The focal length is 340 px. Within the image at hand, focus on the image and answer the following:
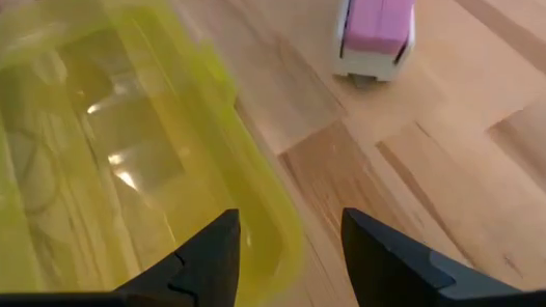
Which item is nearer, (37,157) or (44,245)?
(44,245)

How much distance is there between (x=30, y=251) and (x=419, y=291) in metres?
0.191

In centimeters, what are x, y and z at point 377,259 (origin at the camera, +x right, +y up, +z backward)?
(2.5, -2.5, -7.8)

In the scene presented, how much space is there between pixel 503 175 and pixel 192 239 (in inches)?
5.91

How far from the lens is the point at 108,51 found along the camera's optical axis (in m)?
0.220

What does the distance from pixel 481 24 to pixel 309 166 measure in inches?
5.08

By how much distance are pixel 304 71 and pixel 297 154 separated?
52 mm

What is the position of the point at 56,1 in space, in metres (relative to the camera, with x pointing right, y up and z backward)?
(-0.162, 0.114, -0.247)

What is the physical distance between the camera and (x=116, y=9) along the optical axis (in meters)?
0.235

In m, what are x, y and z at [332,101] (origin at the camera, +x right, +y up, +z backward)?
(0.033, 0.029, -0.185)

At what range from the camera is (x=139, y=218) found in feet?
0.559

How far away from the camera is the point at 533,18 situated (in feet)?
0.626

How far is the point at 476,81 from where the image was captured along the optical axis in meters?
0.179

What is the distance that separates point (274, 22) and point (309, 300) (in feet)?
0.534

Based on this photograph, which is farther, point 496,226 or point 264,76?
point 264,76

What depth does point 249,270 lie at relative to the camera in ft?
0.504

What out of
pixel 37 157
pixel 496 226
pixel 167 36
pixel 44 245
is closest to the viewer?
pixel 496 226

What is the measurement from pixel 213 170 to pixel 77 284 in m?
0.088

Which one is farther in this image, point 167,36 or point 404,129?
point 167,36

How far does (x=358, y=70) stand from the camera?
17.6 cm

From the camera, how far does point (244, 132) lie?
183 millimetres

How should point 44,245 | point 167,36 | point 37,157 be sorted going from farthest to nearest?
point 167,36 > point 37,157 > point 44,245

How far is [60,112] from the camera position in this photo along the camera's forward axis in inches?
8.04
